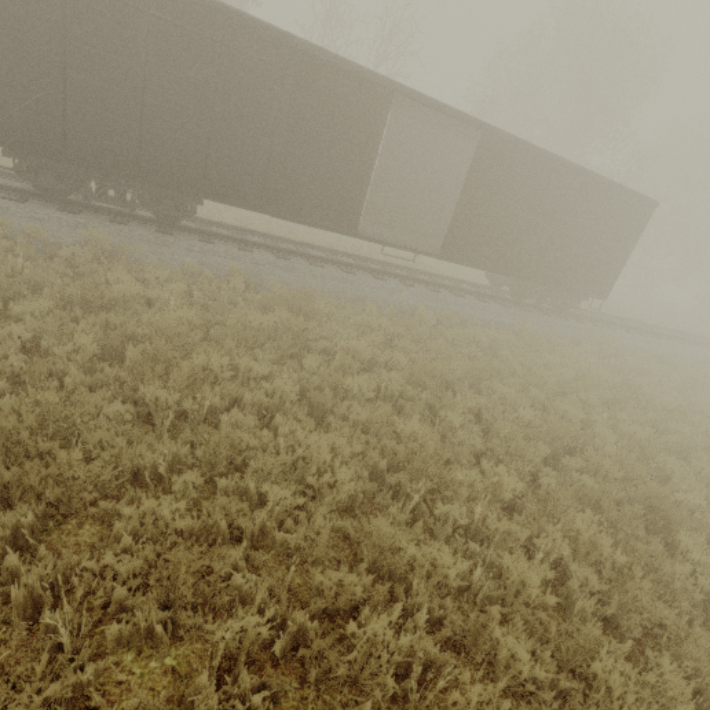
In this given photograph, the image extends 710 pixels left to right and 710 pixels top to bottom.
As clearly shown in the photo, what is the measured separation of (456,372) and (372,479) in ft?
13.6

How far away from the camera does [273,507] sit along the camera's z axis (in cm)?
454

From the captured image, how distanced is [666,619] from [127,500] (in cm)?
561

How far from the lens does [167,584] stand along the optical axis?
3.32 meters

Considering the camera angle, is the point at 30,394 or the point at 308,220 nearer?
the point at 30,394

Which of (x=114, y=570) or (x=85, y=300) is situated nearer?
(x=114, y=570)

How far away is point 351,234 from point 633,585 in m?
10.1

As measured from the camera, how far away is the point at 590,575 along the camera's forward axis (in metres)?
4.52

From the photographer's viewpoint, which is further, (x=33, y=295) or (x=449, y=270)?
(x=449, y=270)

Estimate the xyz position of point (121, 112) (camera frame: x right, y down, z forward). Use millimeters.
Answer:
(-4728, -4904, 9620)

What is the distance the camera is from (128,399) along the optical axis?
570 centimetres

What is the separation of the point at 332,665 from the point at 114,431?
3.52 meters

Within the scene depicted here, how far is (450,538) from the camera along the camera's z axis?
5081 millimetres

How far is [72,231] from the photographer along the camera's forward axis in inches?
392

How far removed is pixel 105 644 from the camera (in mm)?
3143

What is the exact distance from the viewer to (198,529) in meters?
4.11

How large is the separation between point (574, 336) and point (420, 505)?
13161mm

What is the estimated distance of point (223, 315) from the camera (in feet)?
28.5

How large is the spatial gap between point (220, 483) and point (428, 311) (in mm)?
8673

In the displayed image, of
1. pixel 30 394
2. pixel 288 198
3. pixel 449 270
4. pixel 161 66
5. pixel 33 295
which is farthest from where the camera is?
pixel 449 270

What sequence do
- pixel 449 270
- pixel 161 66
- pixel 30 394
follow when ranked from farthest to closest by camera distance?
pixel 449 270 → pixel 161 66 → pixel 30 394

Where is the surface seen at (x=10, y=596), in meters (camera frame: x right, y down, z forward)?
(-2.58, 1.82, 3.30)
